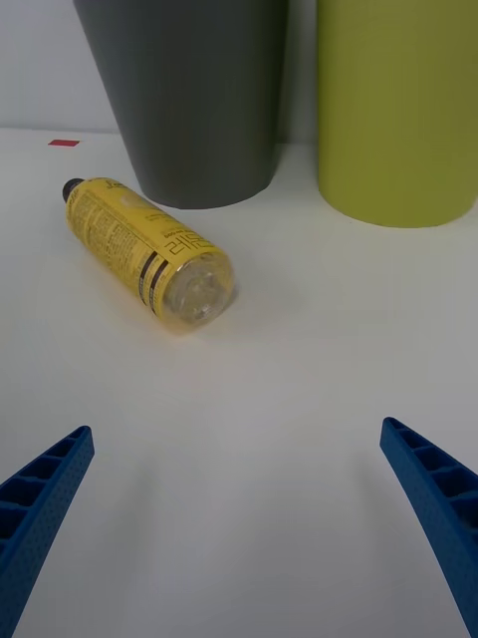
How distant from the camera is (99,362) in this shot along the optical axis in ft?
0.898

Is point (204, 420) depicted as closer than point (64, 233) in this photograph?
Yes

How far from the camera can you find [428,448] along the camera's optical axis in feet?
0.402

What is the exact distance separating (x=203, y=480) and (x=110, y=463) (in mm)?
56

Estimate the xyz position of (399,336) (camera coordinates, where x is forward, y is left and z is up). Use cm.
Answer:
(27.2, -11.3, -1.2)

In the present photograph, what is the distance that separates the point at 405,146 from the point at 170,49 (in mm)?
195

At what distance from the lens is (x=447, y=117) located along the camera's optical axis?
0.930ft

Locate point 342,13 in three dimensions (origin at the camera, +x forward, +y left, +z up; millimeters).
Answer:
(270, -73, 214)

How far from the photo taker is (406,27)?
0.249 m

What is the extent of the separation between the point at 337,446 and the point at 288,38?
415mm

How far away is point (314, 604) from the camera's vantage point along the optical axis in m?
0.171

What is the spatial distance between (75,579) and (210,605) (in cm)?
6.6

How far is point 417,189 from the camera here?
12.96 inches

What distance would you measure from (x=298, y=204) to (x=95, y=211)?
0.200 m

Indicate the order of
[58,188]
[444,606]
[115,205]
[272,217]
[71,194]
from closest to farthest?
1. [444,606]
2. [115,205]
3. [71,194]
4. [272,217]
5. [58,188]

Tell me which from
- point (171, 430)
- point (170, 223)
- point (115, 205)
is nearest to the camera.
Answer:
point (171, 430)

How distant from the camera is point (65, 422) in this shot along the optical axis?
0.794ft

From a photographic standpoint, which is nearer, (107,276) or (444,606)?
(444,606)

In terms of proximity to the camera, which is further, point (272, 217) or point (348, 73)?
point (272, 217)

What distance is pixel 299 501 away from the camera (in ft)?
0.661

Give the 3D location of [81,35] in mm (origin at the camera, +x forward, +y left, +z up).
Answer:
(477, 193, 351)

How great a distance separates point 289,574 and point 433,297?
21.8 cm

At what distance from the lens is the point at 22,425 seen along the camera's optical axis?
24.2 centimetres
